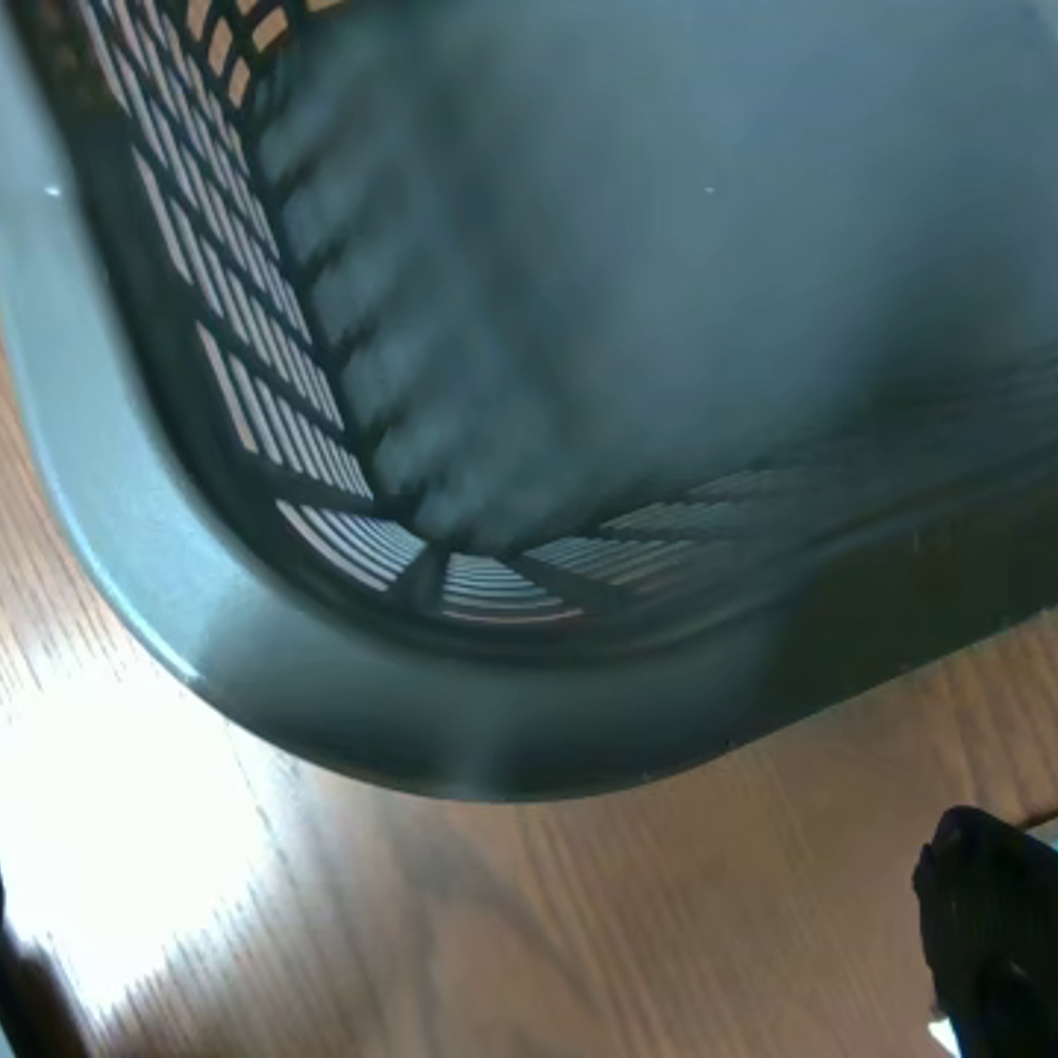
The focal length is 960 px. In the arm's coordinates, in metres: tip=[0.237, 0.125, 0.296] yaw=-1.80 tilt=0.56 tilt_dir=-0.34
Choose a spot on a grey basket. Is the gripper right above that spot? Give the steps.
Grey basket: at (683, 351)
Spot straight below the gripper: (419, 782)
Error right in the image ≈ 0.121 m
Error up in the image ≈ 0.143 m
Image right, in the arm's axes = (cos(yaw), sin(yaw)) = (cos(-1.80), sin(-1.80)) = (-0.227, -0.974)
Image up, in the arm's axes = (-sin(yaw), cos(yaw)) = (0.974, -0.227)
Move = error right · image right + error up · image up = 0.121 · (-0.227, -0.974) + 0.143 · (0.974, -0.227) = (0.112, -0.150) m
Target = tip + move = (0.237, 0.125) + (0.112, -0.150) = (0.349, -0.025) m
Distance to move = √(0.112² + (-0.150)²) = 0.187 m
Lined up (within 0.02 m)? 0.187 ≥ 0.02, so no
